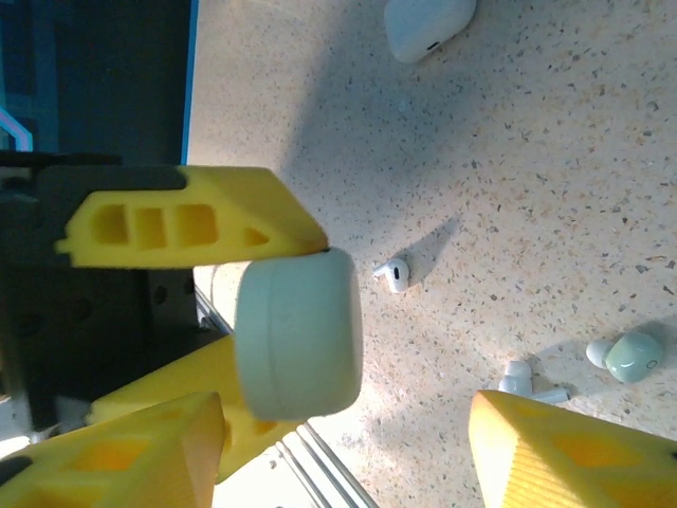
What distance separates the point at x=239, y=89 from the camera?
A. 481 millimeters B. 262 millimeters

A

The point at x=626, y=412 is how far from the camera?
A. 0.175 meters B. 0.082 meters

A

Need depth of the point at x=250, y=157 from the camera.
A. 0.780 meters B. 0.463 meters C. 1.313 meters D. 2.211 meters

B

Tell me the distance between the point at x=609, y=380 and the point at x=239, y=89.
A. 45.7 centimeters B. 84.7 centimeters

A

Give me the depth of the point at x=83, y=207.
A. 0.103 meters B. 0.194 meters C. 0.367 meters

A

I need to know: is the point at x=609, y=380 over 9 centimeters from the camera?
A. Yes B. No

A

